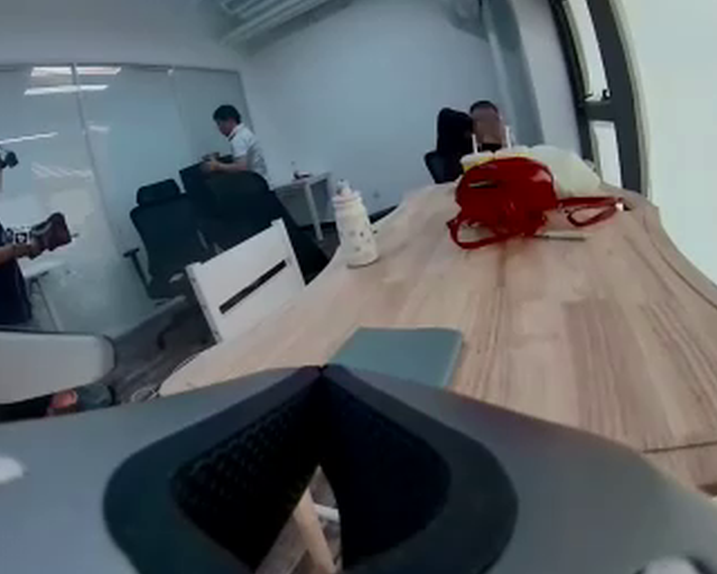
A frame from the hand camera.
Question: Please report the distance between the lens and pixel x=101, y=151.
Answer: about 2.232 m

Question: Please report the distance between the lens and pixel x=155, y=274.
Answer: about 2.245 m

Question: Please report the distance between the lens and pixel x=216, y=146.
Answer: about 3.369 m

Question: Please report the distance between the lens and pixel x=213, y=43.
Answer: about 3.088 m

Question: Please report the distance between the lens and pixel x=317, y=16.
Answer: about 3.066 m

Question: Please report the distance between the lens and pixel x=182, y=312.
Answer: about 2.755 m

